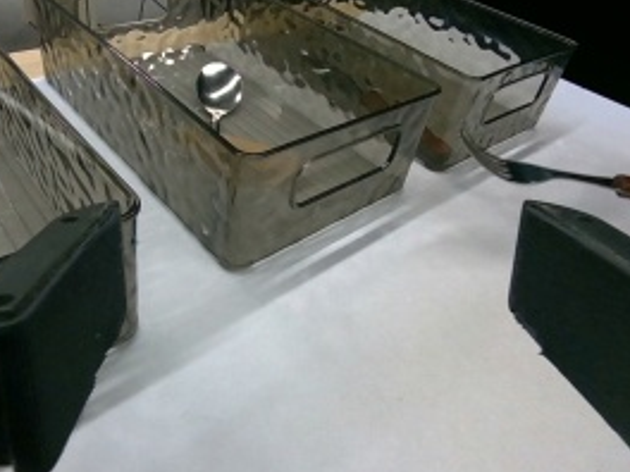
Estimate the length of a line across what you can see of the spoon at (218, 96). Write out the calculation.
Actual size ~ 3.1 cm
Opposite edges: (199, 96), (239, 96)
Apparent size = 239 - 199 = 40 px
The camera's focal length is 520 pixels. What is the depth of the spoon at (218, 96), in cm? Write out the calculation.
Distance = focal length * actual size / apparent size = 520 * 3.1 / 40 = 40.3 cm
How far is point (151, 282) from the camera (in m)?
0.26
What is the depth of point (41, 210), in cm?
28.9
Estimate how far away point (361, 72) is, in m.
0.35
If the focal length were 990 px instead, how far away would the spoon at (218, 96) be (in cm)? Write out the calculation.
Distance = focal length * actual size / apparent size = 990 * 3.1 / 40 = 76.7 cm
